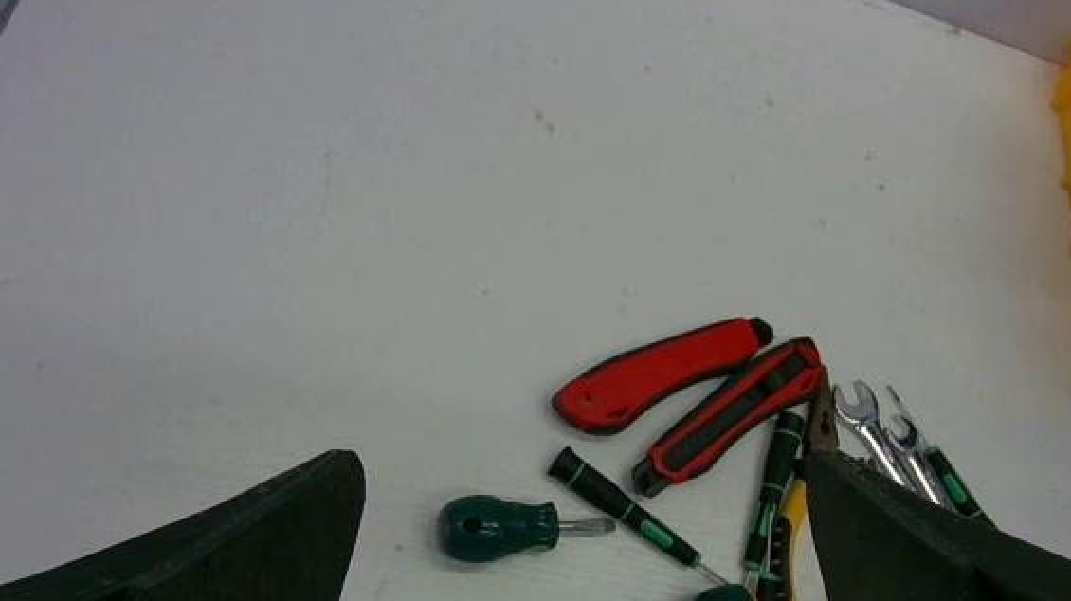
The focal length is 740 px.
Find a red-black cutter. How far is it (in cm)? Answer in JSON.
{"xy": [778, 382], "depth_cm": 45.2}
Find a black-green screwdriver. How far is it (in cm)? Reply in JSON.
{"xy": [571, 469], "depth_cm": 39.7}
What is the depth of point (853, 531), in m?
0.122
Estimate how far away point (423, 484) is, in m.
0.385
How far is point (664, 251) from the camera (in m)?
0.479
